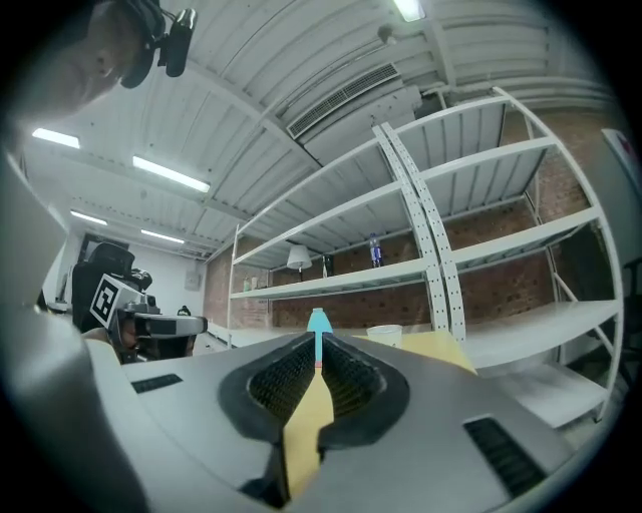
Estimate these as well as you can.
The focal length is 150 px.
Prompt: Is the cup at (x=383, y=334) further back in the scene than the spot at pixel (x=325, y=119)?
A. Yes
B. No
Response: B

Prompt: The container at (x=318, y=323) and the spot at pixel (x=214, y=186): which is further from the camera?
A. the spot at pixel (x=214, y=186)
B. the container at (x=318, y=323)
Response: A

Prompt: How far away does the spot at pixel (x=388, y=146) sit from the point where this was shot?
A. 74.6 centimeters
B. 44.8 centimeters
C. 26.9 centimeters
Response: A

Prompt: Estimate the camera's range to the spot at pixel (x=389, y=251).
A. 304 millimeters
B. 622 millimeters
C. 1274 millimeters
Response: C

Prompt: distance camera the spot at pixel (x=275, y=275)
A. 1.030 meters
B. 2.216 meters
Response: B

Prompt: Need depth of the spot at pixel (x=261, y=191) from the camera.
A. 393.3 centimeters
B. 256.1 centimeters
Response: B

